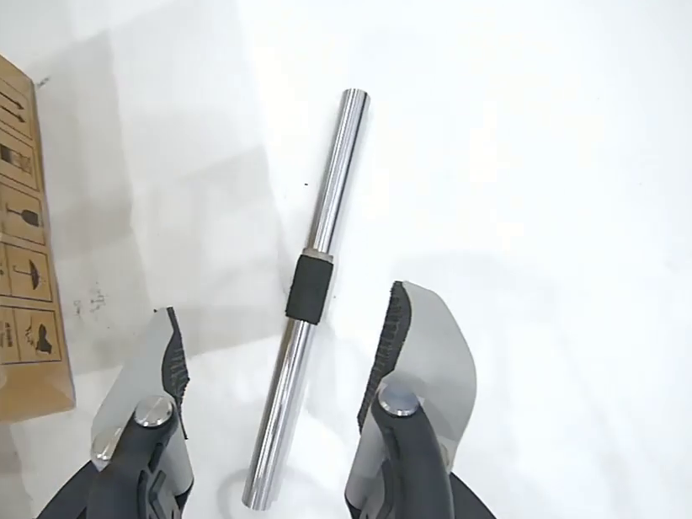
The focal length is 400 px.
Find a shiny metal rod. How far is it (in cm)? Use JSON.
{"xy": [323, 210], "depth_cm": 20.5}
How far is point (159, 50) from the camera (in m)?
0.249
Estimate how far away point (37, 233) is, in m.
0.249
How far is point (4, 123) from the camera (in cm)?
24.2
